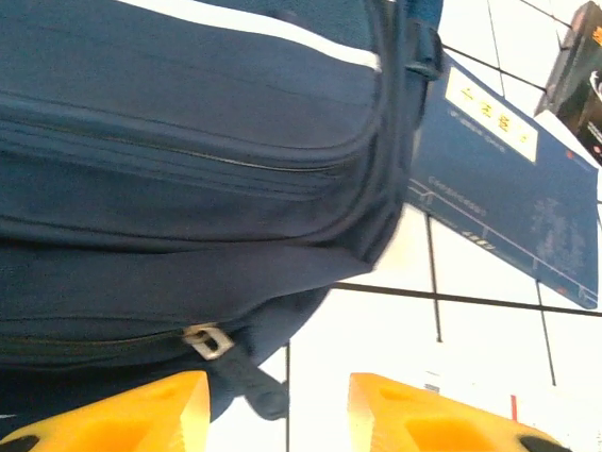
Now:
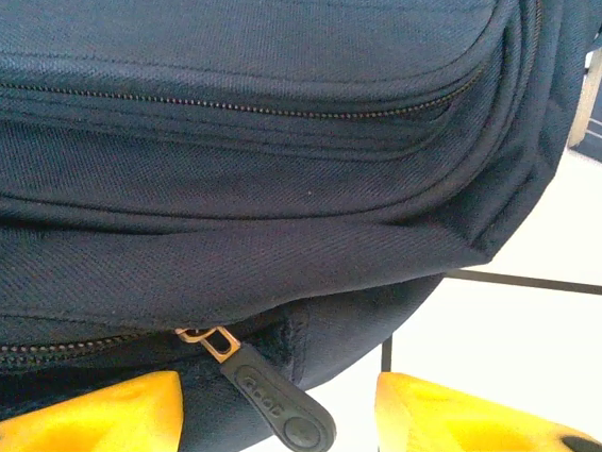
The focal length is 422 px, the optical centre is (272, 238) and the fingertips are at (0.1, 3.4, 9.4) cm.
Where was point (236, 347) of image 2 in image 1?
[228, 345]
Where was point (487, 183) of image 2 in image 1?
[368, 219]
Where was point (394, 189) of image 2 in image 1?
[314, 222]
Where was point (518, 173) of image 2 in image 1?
[385, 214]
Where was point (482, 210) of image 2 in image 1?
[365, 237]
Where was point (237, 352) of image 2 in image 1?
[230, 349]
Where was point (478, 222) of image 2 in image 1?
[364, 245]
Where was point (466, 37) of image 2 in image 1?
[358, 124]
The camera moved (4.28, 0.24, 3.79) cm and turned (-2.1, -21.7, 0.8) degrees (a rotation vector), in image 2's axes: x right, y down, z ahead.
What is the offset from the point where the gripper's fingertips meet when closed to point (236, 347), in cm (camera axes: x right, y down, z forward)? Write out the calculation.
Match in image 1: (228, 345)
Lens distortion: small
Without the rotation = (228, 345) rotated by (2.1, 21.7, -0.8) degrees = (392, 331)
Shift in x = 392 - 236 = 156 px
Pixels from centre = 392 - 272 = 120 px
Depth = (focal length * move right - pixels from centre * move ahead) / shift = (422 * 4.28 - 120 * 3.79) / 156 = (1806.16 - 454.8) / 156 = 1351.36 / 156 = 8.7 cm
Right of the camera = (x - centre x) * depth / focal length = (236 - 272) * 8.7 / 422 = -0.7 cm
Down from the camera = (y - centre y) * depth / focal length = (347 - 238) * 8.7 / 422 = 2.2 cm
Offset = (right, down, depth) - fingertips = (-0.7, 2.2, 8.7) - (0.1, 3.4, 9.4) = (-0.8, -1.2, -0.7) cm
Is that point where the fingertips would close? maybe
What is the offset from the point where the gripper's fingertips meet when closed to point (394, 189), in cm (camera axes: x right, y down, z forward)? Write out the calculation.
Match in image 1: (314, 222)
Lens distortion: small
Without the rotation = (314, 222) rotated by (2.1, 21.7, -0.8) degrees = (491, 202)
Shift in x = 491 - 394 = 97 px
Pixels from centre = 491 - 272 = 219 px
Depth = (focal length * move right - pixels from centre * move ahead) / shift = (422 * 4.28 - 219 * 3.79) / 97 = (1806.16 - 830.01) / 97 = 976.15 / 97 = 10.1 cm
Right of the camera = (x - centre x) * depth / focal length = (394 - 272) * 10.1 / 422 = 2.9 cm
Down from the camera = (y - centre y) * depth / focal length = (189 - 238) * 10.1 / 422 = -1.2 cm
Offset = (right, down, depth) - fingertips = (2.9, -1.2, 10.1) - (0.1, 3.4, 9.4) = (2.8, -4.6, 0.7) cm
Is that point where the fingertips would close? no
